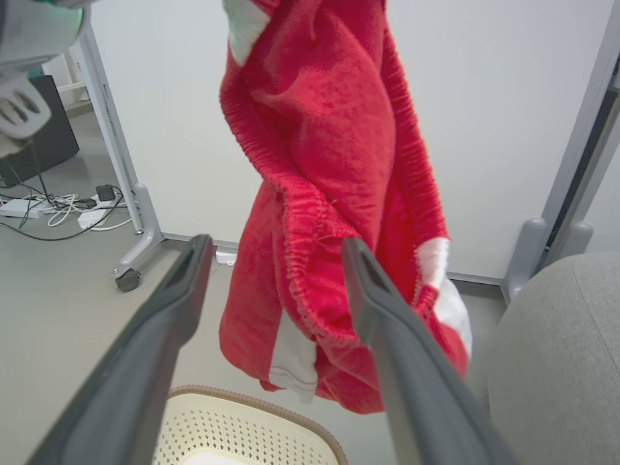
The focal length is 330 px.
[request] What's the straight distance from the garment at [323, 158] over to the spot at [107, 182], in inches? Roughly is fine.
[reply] about 69 in
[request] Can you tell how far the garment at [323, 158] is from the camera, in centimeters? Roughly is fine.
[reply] about 12 cm
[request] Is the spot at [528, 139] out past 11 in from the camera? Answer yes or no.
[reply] yes
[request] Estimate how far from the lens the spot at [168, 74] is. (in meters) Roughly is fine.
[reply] about 0.69 m
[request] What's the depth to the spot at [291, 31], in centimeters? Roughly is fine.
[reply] about 11 cm
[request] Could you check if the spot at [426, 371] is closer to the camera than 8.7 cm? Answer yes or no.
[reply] yes
